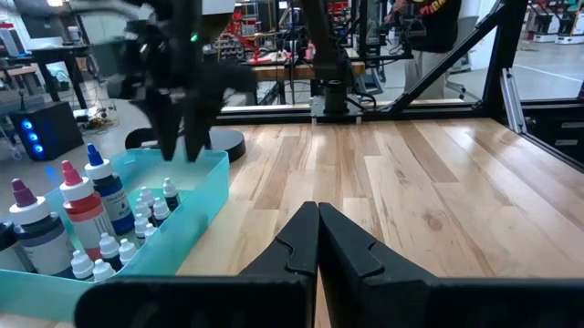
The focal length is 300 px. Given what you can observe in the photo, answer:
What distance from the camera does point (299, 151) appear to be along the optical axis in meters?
0.594

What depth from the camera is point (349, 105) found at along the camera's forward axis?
77.1cm

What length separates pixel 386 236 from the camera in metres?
0.346

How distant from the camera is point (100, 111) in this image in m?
3.528

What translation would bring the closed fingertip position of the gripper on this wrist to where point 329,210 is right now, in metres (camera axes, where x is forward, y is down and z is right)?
(-0.014, -0.005, 0.001)

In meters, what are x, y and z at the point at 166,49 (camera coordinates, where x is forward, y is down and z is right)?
(0.300, -0.120, -0.130)

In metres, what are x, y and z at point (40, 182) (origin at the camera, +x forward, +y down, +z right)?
(2.314, 0.126, -2.009)

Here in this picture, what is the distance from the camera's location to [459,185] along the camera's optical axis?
43.9 cm

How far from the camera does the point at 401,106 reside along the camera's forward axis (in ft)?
2.382

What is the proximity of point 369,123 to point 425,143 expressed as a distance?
0.161 metres

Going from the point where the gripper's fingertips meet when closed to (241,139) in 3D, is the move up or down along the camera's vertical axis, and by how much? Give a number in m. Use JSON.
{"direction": "up", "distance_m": 0.074}

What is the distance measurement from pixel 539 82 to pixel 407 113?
3.602m

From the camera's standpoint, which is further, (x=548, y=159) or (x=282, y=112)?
(x=282, y=112)

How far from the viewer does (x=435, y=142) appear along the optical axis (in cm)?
58.6

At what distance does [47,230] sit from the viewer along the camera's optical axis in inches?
11.18

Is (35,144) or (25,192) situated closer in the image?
(25,192)

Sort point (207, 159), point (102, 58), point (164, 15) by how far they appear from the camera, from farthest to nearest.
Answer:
1. point (207, 159)
2. point (164, 15)
3. point (102, 58)

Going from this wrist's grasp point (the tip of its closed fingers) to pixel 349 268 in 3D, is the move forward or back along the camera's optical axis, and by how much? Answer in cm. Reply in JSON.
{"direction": "back", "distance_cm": 4.3}

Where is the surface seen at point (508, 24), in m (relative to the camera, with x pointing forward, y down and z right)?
(0.624, -0.305, 0.459)

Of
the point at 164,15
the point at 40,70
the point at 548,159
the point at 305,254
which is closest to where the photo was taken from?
the point at 305,254

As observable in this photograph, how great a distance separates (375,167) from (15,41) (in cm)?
386.6

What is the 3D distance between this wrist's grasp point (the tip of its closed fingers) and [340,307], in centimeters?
3.9

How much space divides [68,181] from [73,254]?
76 millimetres

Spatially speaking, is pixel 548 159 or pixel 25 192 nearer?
pixel 25 192

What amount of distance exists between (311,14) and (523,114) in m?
0.553

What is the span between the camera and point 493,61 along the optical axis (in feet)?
2.181

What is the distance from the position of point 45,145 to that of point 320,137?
3178mm
